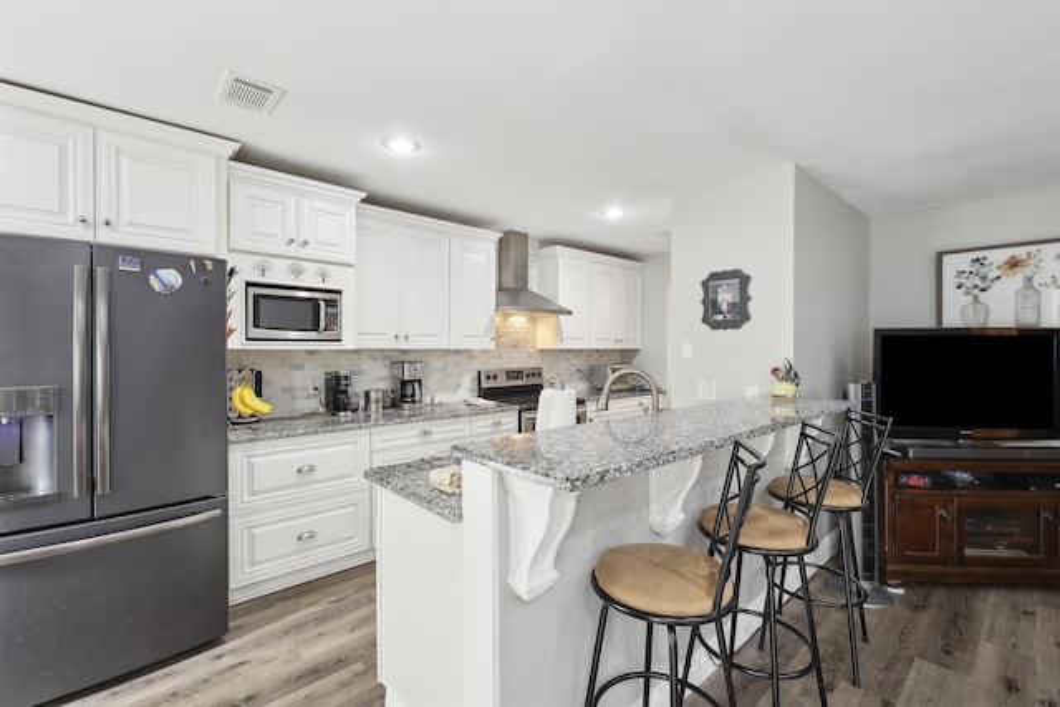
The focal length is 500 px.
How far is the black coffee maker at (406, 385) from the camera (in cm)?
385.0
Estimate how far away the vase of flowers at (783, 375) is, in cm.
257.1
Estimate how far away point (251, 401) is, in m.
2.846
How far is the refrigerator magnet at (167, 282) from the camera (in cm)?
210.3
